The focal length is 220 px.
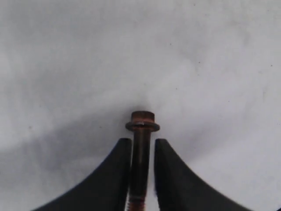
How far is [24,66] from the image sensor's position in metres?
0.104

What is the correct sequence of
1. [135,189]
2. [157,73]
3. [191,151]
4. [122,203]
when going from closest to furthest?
[122,203] → [135,189] → [157,73] → [191,151]

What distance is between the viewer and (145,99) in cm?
13.2

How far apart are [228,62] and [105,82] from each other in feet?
0.292

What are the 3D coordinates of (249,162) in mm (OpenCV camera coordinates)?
(89, 54, 178)

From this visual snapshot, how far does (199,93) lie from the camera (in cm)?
14.8

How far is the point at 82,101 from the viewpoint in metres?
0.118

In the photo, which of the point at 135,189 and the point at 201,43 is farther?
the point at 201,43

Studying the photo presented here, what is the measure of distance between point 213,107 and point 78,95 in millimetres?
93

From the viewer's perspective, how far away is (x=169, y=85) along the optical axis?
137 millimetres

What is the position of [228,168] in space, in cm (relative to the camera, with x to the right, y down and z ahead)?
(6.8, 5.6, 17.0)

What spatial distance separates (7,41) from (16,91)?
0.023m

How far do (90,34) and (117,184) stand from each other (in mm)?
76

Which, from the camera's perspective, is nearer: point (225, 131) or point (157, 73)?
point (157, 73)

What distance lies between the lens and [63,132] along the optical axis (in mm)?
117

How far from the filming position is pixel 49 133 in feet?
0.374

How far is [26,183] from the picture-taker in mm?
113
